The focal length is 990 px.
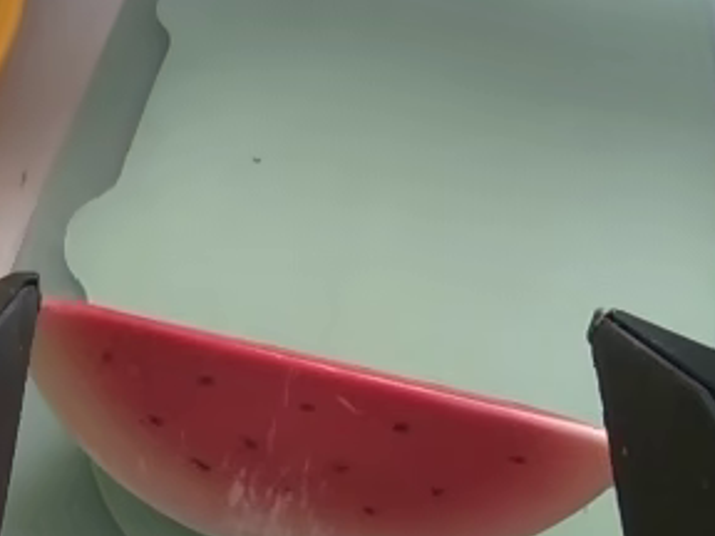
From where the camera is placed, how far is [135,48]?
0.32 meters

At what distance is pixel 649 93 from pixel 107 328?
0.20 m

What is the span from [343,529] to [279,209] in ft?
0.38

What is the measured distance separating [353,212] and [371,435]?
0.382 ft

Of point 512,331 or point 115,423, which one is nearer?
point 115,423

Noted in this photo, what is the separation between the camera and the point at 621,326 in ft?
0.41

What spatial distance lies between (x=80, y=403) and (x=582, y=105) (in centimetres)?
19.0

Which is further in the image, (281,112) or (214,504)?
(281,112)

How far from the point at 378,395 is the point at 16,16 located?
0.654 ft

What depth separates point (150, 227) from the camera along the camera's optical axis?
28.1cm

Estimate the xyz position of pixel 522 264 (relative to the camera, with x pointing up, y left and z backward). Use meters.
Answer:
(0.001, -0.044, -0.277)

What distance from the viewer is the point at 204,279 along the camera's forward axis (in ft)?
0.89

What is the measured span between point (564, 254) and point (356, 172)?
0.06 metres

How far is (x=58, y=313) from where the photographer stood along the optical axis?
17.3cm

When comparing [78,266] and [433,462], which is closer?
[433,462]

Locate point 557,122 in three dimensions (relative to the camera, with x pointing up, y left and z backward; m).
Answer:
(0.044, -0.059, -0.307)

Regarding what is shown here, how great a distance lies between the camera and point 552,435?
6.81 inches

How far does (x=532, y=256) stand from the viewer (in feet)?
0.91

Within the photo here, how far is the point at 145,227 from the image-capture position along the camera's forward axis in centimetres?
28.1

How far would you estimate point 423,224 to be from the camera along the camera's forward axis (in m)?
0.28

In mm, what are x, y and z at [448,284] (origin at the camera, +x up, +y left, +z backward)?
(-4, -24, -273)
